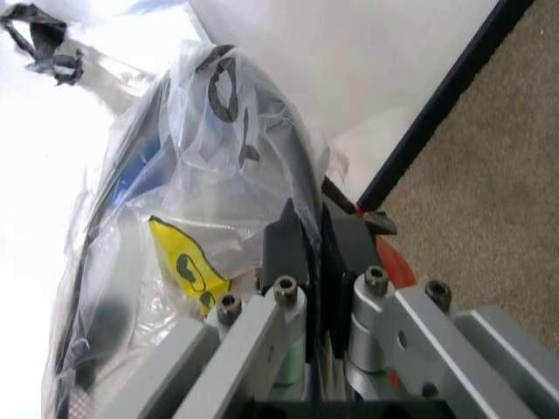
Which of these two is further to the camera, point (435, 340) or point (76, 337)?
point (76, 337)

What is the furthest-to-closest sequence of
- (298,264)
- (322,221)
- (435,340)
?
(322,221)
(298,264)
(435,340)

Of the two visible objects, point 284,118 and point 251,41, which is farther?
point 251,41

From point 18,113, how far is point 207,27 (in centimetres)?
26.1

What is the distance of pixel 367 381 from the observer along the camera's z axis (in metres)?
0.094

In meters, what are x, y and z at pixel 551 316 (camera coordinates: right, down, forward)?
(0.340, 0.098, 0.345)

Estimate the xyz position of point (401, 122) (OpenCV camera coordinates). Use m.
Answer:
(0.227, -0.120, 0.511)

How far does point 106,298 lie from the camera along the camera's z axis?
0.592 feet

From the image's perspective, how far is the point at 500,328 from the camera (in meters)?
0.071

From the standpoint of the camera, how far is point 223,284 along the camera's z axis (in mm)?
160

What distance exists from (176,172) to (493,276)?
45.5 cm

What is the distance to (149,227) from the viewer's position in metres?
0.168

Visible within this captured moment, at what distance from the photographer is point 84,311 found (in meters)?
0.182

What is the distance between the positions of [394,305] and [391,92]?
0.461 m

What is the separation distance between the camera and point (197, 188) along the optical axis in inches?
6.03

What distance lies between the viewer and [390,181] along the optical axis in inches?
22.24

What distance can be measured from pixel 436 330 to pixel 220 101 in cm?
11.9

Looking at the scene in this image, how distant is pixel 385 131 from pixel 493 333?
1.590ft

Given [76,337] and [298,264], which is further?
[76,337]

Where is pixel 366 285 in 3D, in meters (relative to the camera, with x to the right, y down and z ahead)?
(0.029, 0.018, 0.090)

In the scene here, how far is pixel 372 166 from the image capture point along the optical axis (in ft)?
1.787

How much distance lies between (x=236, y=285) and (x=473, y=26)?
0.520 metres

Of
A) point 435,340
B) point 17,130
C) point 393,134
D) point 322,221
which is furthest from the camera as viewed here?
point 393,134
